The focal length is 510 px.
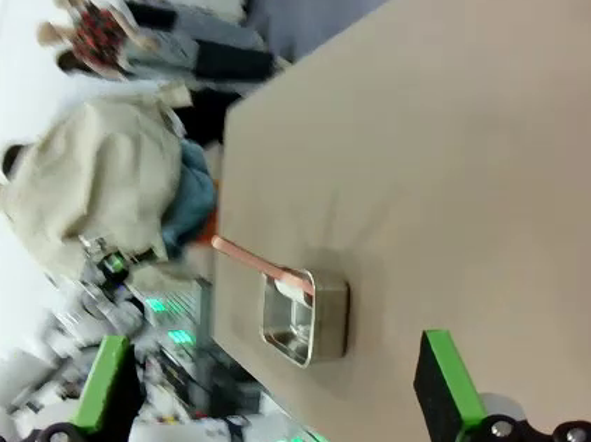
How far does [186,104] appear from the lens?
183.2 cm

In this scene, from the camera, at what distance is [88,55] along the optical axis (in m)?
2.885

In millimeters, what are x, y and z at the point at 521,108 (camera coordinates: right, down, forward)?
(198, -97, 406)

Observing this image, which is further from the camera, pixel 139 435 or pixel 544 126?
pixel 139 435

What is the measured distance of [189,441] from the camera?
1008mm

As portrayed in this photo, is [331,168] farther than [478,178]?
Yes

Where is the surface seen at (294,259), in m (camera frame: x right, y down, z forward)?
(-0.001, 0.063, 0.823)

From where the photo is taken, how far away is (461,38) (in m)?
0.480

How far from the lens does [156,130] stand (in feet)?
5.574

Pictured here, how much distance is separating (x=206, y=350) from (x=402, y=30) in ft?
5.868

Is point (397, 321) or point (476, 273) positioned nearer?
point (476, 273)

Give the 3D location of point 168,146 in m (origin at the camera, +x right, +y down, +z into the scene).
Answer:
(-0.438, -0.258, 1.706)

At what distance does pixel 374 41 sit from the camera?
0.638 metres

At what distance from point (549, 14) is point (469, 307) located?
0.274 meters

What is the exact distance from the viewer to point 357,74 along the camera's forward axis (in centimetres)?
67.6

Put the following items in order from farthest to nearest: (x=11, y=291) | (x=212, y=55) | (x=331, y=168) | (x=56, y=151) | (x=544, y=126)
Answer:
1. (x=11, y=291)
2. (x=212, y=55)
3. (x=56, y=151)
4. (x=331, y=168)
5. (x=544, y=126)

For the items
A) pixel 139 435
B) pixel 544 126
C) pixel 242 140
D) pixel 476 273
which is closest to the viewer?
pixel 544 126

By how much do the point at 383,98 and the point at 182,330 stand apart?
5.766 ft

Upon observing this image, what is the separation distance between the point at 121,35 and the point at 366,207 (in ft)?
9.162

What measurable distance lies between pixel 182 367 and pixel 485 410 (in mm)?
2193

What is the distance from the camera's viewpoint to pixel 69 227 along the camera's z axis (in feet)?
5.016

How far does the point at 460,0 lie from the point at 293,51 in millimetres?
2721

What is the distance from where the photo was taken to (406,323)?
53.8 centimetres
